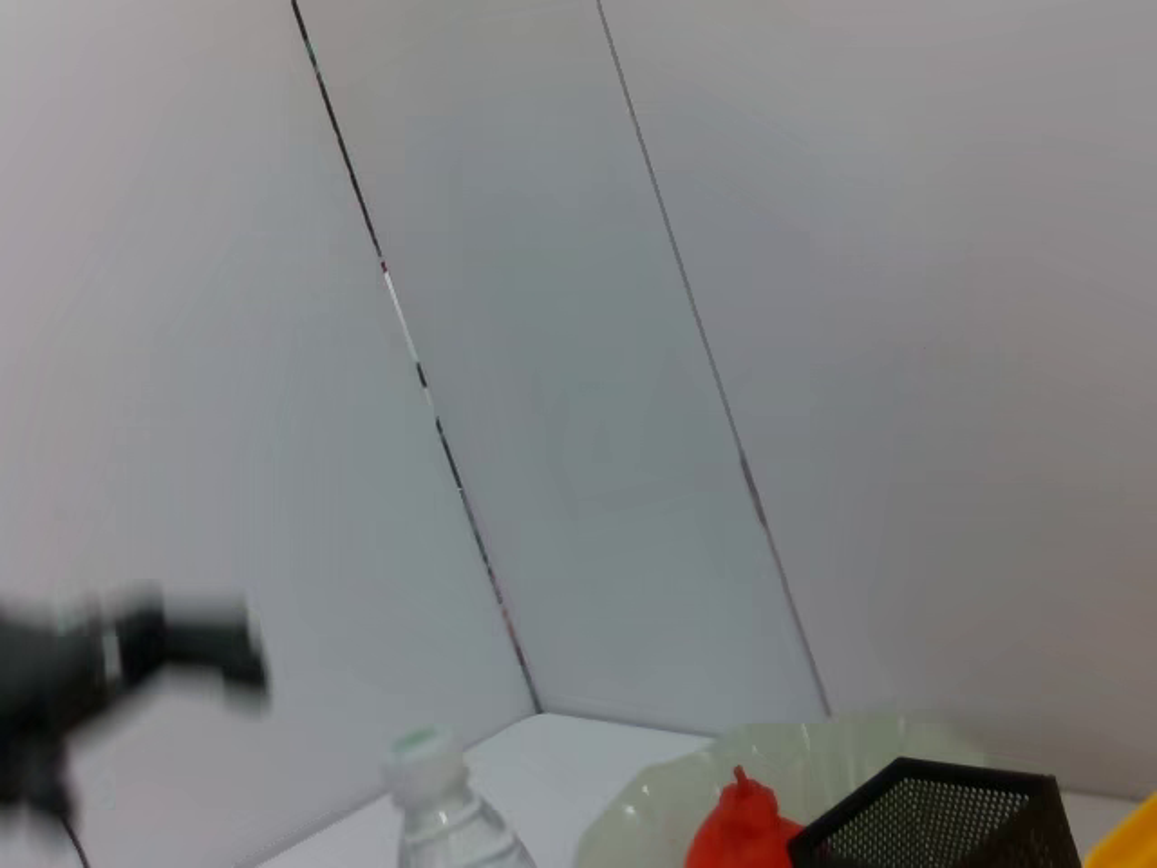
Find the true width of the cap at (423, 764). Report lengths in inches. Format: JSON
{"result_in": 1.2}
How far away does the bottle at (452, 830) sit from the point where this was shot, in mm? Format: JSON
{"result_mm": 442}
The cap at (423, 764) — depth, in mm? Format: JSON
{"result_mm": 438}
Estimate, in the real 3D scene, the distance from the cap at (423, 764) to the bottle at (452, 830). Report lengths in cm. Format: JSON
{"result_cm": 3.0}
